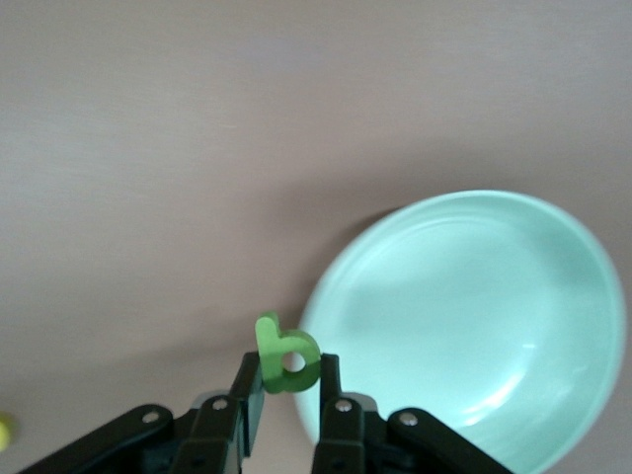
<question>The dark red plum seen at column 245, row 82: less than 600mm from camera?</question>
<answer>no dark red plum in view</answer>
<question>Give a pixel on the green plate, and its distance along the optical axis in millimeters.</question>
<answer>column 474, row 327, 242mm</answer>
